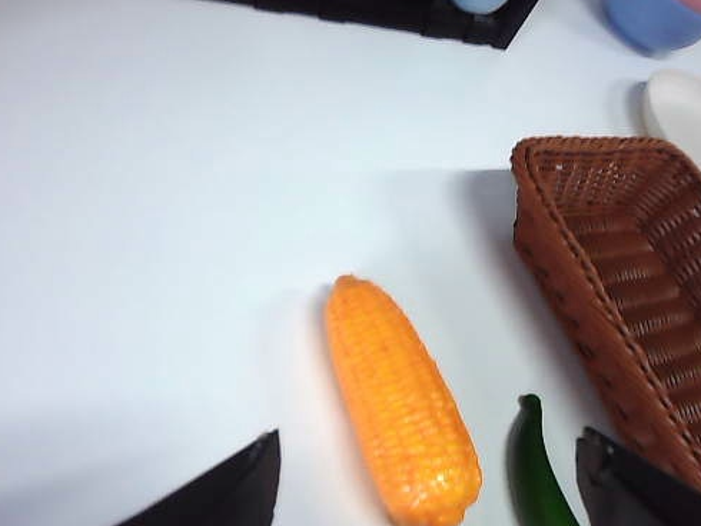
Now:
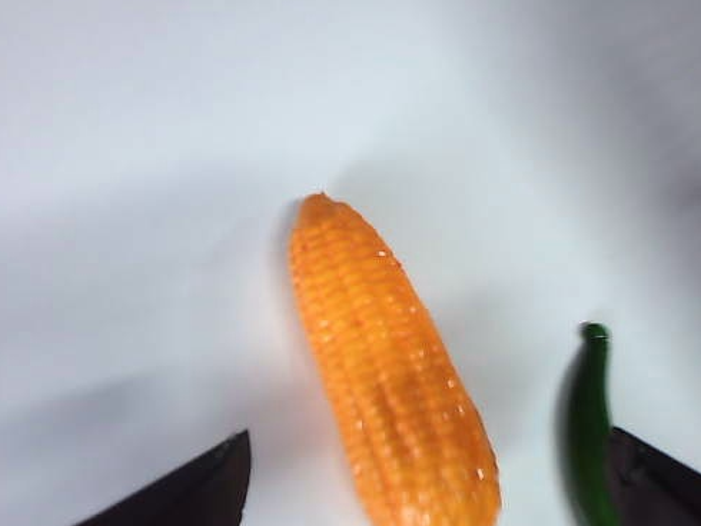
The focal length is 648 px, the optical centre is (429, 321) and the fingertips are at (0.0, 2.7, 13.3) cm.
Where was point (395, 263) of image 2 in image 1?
[405, 319]
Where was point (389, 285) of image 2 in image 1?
[405, 327]
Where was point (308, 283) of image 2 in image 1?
[347, 323]
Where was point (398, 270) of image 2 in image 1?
[407, 323]
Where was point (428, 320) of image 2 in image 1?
[428, 355]
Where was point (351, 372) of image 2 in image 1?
[378, 381]
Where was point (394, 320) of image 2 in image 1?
[409, 349]
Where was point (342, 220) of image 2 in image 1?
[370, 288]
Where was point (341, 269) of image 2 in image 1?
[372, 314]
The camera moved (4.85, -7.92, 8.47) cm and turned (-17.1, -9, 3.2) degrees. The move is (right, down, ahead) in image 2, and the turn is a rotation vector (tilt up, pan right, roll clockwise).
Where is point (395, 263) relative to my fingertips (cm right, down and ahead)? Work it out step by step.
Same point in image 1: (405, 319)
Lens distortion: small
With the camera's turn undone = (405, 319) rotated by (17.1, 9, -3.2) degrees = (503, 117)
Parallax in y = 117 - 263 = -146 px
Pixels from centre = 117 - 321 = -204 px
Depth = (focal length * move down - pixels from centre * move ahead) / parallax = (648 * (-7.92) - (-204) * 8.47) / (-146) = (-5132.16 - (-1727.88)) / (-146) = -3404.28 / (-146) = 23.3 cm
Right of the camera = (x - centre x) * depth / focal length = (395 - 429) * 23.3 / 648 = -1.2 cm
Down from the camera = (y - centre y) * depth / focal length = (263 - 321) * 23.3 / 648 = -2.1 cm
Offset = (right, down, depth) - fingertips = (-1.2, -2.1, 23.3) - (0.0, 2.7, 13.3) = (-1.2, -4.8, 10.0) cm
Is that point where the fingertips would close? no
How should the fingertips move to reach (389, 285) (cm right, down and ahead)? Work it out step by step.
Same point in image 1: (405, 327)
Lens distortion: small
With the camera's turn undone = (405, 327) rotated by (17.1, 9, -3.2) degrees = (504, 126)
Parallax in y = 126 - 285 = -159 px
Pixels from centre = 126 - 321 = -195 px
Depth = (focal length * move down - pixels from centre * move ahead) / parallax = (648 * (-7.92) - (-195) * 8.47) / (-159) = (-5132.16 - (-1651.65)) / (-159) = -3480.51 / (-159) = 21.9 cm
Right of the camera = (x - centre x) * depth / focal length = (389 - 429) * 21.9 / 648 = -1.4 cm
Down from the camera = (y - centre y) * depth / focal length = (285 - 321) * 21.9 / 648 = -1.2 cm
Offset = (right, down, depth) - fingertips = (-1.4, -1.2, 21.9) - (0.0, 2.7, 13.3) = (-1.4, -3.9, 8.6) cm
Is that point where the fingertips would close? no
